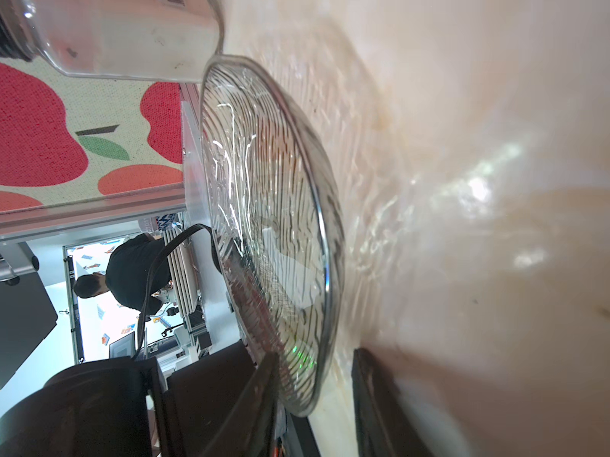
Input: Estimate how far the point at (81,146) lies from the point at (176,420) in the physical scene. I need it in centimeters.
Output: 35.1cm
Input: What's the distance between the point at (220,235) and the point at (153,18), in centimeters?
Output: 13.1cm
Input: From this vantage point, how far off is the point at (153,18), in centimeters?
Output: 13.3cm
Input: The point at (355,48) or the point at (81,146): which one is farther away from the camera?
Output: The point at (81,146)
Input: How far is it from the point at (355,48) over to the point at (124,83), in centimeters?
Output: 33.5cm
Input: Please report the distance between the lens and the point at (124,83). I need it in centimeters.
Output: 29.5cm
